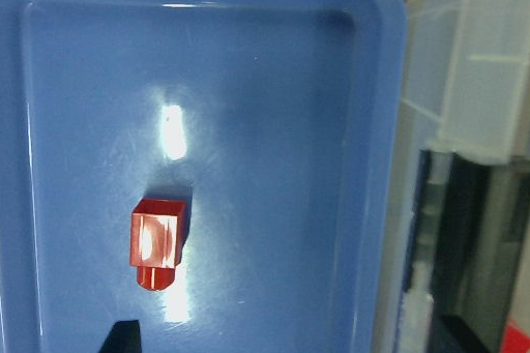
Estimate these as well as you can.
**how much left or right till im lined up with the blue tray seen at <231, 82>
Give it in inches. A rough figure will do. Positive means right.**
-1

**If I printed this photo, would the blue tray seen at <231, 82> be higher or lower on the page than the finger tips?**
higher

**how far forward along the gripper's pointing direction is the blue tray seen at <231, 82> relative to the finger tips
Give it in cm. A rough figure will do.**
17

